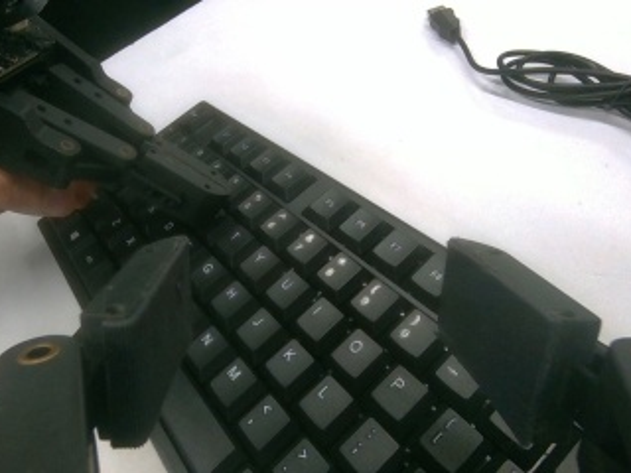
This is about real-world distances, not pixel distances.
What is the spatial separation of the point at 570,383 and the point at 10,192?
0.192 meters

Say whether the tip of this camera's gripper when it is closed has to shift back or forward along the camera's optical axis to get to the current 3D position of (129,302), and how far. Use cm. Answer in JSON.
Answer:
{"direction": "back", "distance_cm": 4.3}

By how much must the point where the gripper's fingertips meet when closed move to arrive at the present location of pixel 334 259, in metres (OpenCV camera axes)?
(0.008, 0.000, 0.059)

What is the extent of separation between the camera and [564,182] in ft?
0.665

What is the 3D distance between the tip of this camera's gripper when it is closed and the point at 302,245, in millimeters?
67

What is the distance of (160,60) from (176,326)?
1.114 ft

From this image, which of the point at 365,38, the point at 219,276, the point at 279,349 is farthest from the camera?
the point at 365,38

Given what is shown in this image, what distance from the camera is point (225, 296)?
0.564 feet

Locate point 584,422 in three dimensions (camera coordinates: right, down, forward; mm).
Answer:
(42, 29, 70)

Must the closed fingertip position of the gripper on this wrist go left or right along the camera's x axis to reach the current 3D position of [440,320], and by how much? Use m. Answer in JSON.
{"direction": "right", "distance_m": 0.031}

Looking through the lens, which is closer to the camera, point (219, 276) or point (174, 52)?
point (219, 276)

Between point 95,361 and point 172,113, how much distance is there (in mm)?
273

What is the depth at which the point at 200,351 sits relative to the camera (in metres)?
0.159

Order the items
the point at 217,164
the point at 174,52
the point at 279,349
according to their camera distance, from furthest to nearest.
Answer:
the point at 174,52 > the point at 217,164 > the point at 279,349

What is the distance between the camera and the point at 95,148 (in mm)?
159

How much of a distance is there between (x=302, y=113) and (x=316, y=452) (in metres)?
0.203

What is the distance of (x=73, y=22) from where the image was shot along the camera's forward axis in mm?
414

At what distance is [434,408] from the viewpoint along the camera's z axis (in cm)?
13.4

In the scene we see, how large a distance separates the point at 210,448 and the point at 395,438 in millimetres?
60

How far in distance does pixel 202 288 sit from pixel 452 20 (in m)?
0.241

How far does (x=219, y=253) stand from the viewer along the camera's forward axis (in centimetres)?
19.0

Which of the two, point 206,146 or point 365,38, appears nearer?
point 206,146

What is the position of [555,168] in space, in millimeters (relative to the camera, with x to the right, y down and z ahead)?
(110, -32, 209)

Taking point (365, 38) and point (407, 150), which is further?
point (365, 38)

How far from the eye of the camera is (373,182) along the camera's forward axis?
0.225m

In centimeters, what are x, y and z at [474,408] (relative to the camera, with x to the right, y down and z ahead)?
(4.7, 5.1, 13.1)

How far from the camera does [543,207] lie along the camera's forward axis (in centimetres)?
19.6
